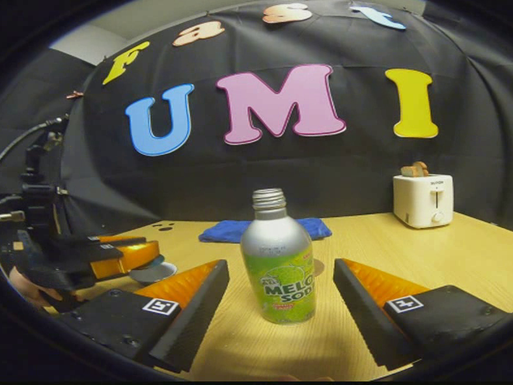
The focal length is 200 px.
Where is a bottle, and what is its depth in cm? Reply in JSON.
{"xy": [278, 267], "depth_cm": 16.6}
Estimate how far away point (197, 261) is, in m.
0.418
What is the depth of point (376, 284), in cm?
10.2
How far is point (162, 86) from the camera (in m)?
0.557
